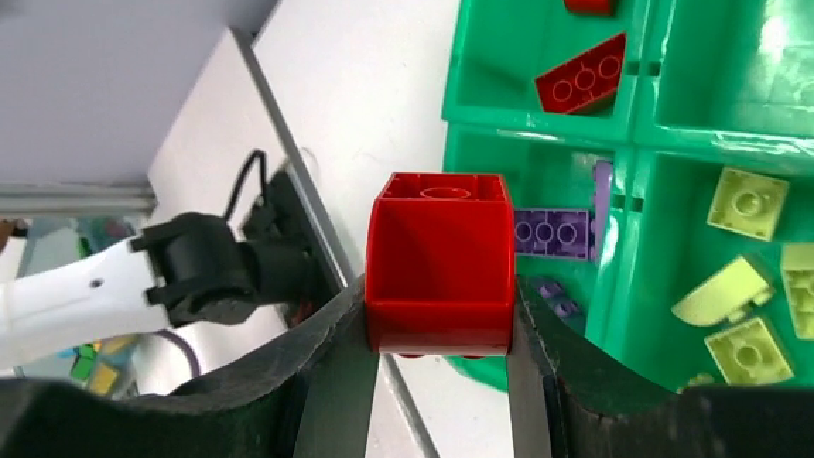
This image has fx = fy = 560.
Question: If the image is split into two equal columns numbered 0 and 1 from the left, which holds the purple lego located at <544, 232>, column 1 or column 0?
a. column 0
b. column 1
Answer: b

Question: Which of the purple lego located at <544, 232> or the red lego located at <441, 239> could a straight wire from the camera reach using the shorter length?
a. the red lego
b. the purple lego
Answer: a

